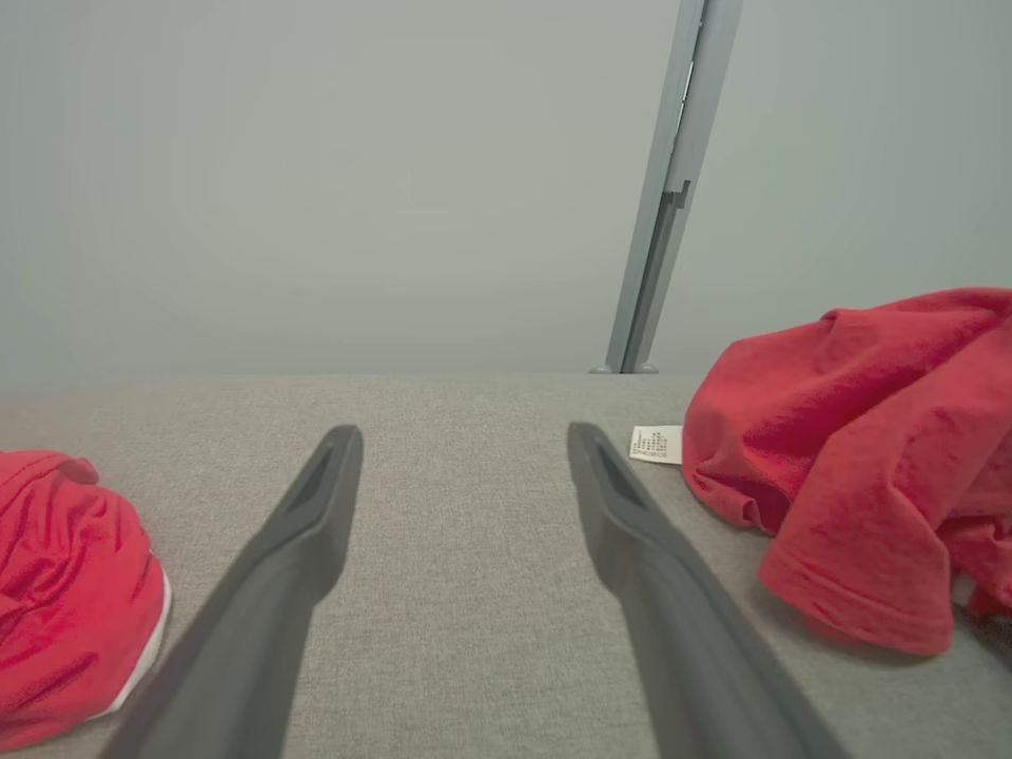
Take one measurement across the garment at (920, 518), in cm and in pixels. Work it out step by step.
Physical size ≈ 15.7 cm
Opposite edges: (897, 301), (935, 653)
Size in pixels = √((935 - 897)² + (653 - 301)²) = 354 px
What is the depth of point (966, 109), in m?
0.651
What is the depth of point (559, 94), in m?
0.591
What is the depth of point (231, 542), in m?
0.246
